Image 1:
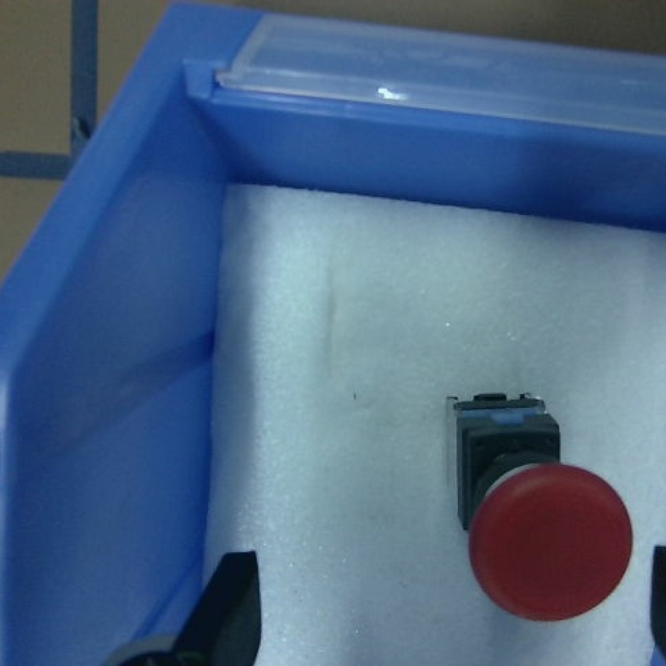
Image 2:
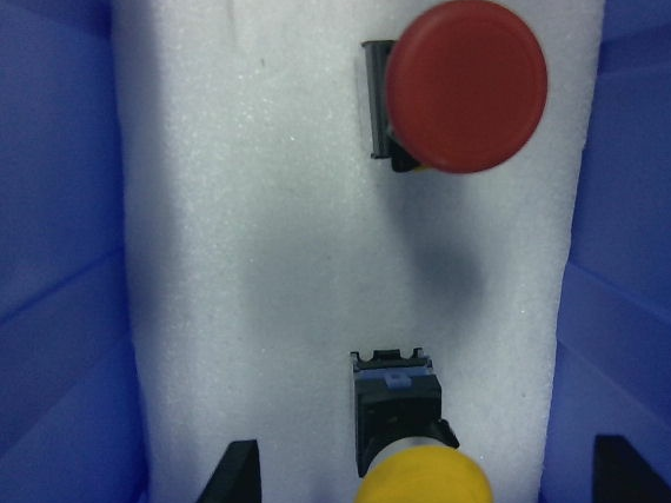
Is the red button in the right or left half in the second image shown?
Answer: right
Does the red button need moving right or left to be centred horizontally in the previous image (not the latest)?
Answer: left
